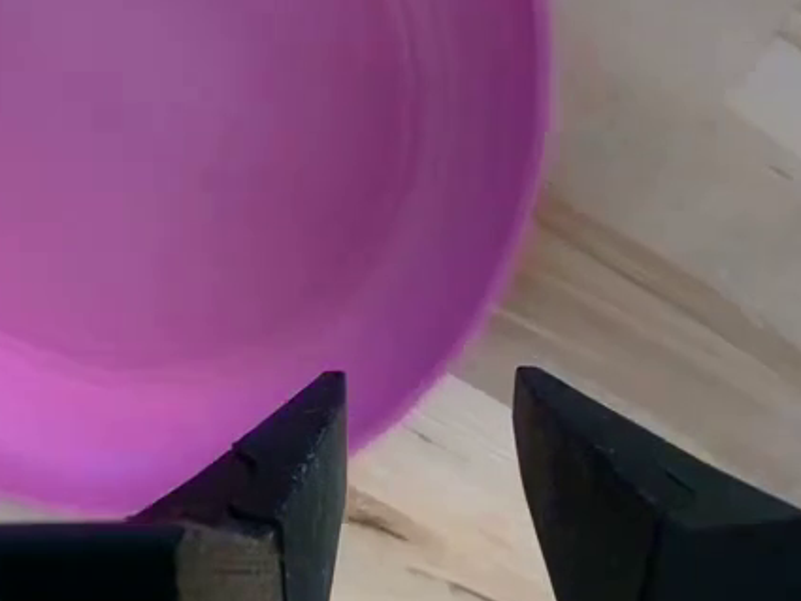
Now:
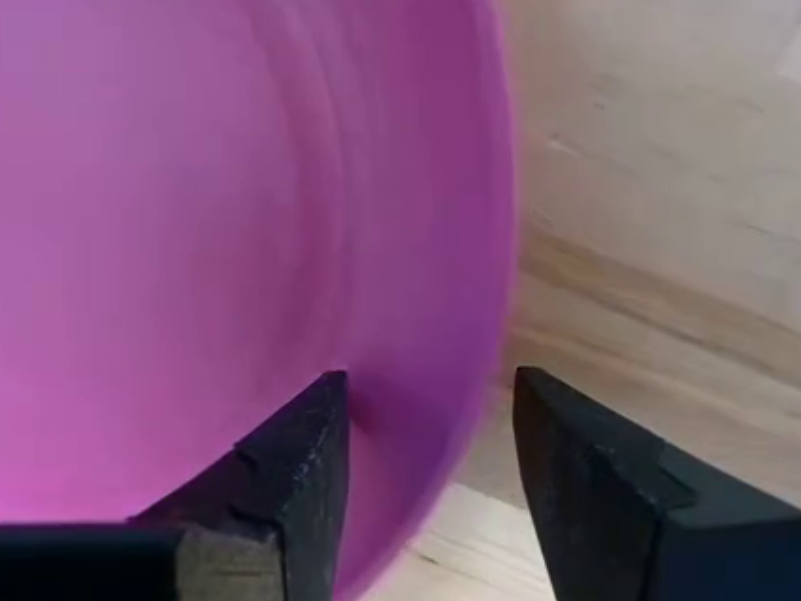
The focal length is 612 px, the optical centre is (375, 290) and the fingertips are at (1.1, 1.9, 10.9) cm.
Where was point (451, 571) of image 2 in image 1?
[438, 447]
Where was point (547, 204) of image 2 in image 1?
[558, 174]
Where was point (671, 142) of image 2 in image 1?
[651, 140]
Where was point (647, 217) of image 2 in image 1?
[626, 192]
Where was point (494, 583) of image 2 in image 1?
[470, 459]
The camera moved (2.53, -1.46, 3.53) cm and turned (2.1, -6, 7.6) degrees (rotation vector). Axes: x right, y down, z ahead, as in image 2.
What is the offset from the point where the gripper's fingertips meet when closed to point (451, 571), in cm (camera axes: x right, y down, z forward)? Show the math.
Match in image 1: (438, 447)
Lens distortion: small
Corrected for the turn = (438, 447) rotated by (-2.1, 6, -7.6) degrees = (527, 460)
Disparity in y = 460 - 571 = -111 px
Pixels from centre = 460 - 290 = 170 px
Depth = (focal length × move down - pixels from centre × move ahead) / disparity = (612 × (-1.46) - 170 × 3.53) / (-111) = (-893.52 - 600.1) / (-111) = -1493.62 / (-111) = 13.5 cm
Right of the camera = (x - centre x) × depth / focal length = (451 - 375) × 13.5 / 612 = 1.7 cm
Down from the camera = (y - centre y) × depth / focal length = (571 - 290) × 13.5 / 612 = 6.2 cm
From the fingertips = (right, down, depth) - fingertips = (1.7, 6.2, 13.5) - (1.1, 1.9, 10.9) = (0.6, 4.3, 2.6) cm
Between the fingers? no
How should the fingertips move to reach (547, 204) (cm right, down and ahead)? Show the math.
Match in image 1: (558, 174)
Lens distortion: small
Corrected for the turn = (558, 174) rotated by (-2.1, 6, -7.6) degrees = (612, 165)
Disparity in x = 612 - 547 = 65 px
Pixels from centre = 612 - 375 = 237 px
Depth = (focal length × move right - pixels from centre × move ahead) / disparity = (612 × 2.53 - 237 × 3.53) / 65 = (1548.36 - 836.61) / 65 = 711.75 / 65 = 10.9 cm
Right of the camera = (x - centre x) × depth / focal length = (547 - 375) × 10.9 / 612 = 3.1 cm
Down from the camera = (y - centre y) × depth / focal length = (204 - 290) × 10.9 / 612 = -1.5 cm
From the fingertips = (right, down, depth) - fingertips = (3.1, -1.5, 10.9) - (1.1, 1.9, 10.9) = (2.0, -3.4, 0.0) cm
Between the fingers? no
